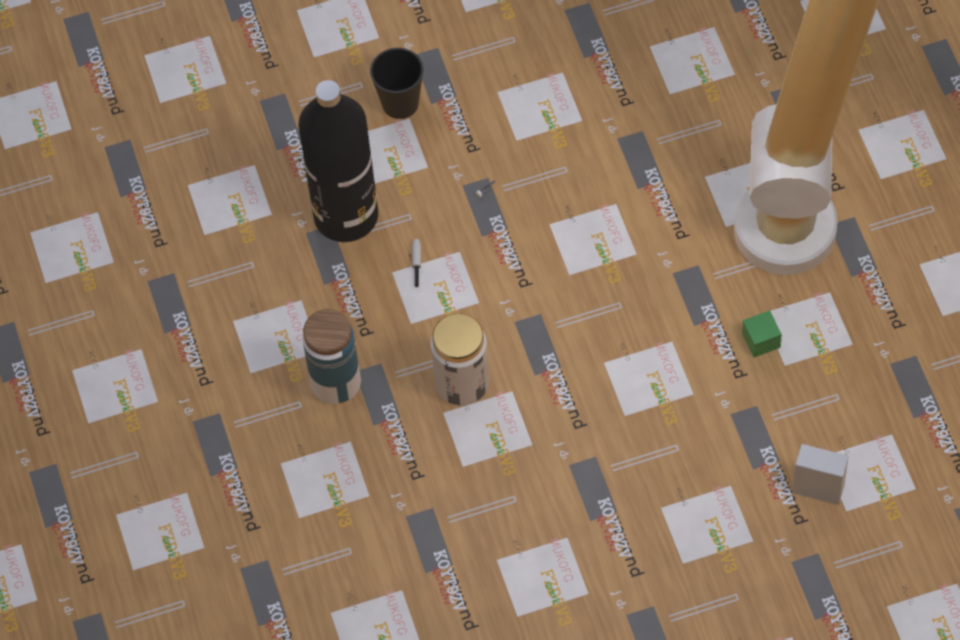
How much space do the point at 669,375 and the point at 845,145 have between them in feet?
1.386

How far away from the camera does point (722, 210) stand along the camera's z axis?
14.392 feet

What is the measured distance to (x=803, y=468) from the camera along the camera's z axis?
162.02 inches

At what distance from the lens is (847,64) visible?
12.915 feet

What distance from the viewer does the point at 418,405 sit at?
4.267m

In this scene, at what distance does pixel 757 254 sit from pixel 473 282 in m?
0.376

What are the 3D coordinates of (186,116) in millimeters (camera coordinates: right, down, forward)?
(-401, -278, 4488)

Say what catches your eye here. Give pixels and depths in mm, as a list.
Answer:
- cup (397, 81): 4480 mm
- box (820, 474): 4115 mm

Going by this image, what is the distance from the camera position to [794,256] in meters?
4.310

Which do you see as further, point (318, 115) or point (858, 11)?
point (318, 115)

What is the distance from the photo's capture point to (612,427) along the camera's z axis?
4241mm

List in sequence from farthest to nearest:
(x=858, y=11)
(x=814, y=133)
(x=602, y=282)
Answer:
1. (x=602, y=282)
2. (x=814, y=133)
3. (x=858, y=11)

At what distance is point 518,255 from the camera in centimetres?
436.6

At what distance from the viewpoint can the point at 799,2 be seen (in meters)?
4.538

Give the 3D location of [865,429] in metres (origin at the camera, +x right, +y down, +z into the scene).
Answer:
(0.496, 0.141, 4.226)

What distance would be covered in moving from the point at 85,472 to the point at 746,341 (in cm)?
87.4

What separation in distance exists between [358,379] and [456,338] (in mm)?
168

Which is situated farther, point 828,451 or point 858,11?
point 828,451
